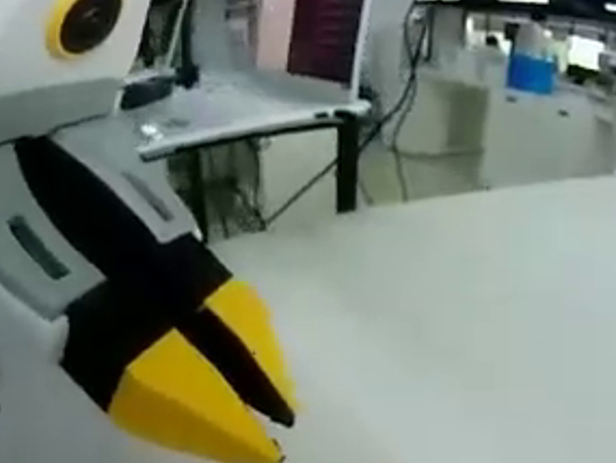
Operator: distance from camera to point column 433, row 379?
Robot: That's 11.3 in.
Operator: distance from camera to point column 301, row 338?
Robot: That's 13.2 in.
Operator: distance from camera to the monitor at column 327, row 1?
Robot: That's 20.9 in.
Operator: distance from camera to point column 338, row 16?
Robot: That's 20.3 in.
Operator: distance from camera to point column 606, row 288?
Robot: That's 15.4 in.
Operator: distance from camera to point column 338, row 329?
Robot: That's 13.6 in.
